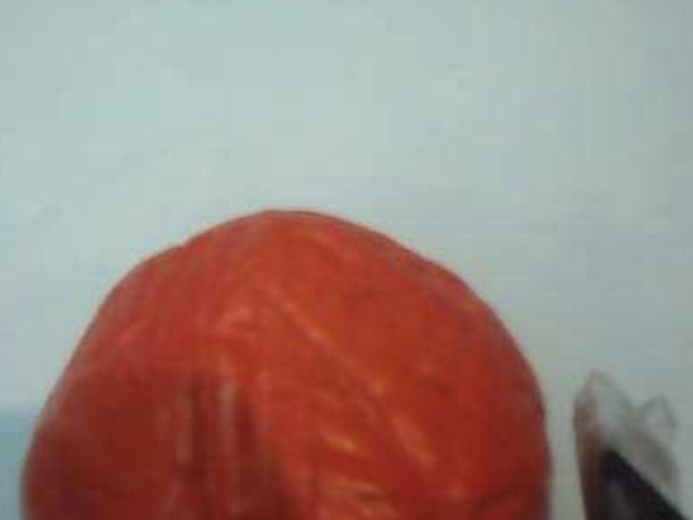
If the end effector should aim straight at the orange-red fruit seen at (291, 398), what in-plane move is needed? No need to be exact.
3 mm to the right and 10 mm up, then it's aligned.
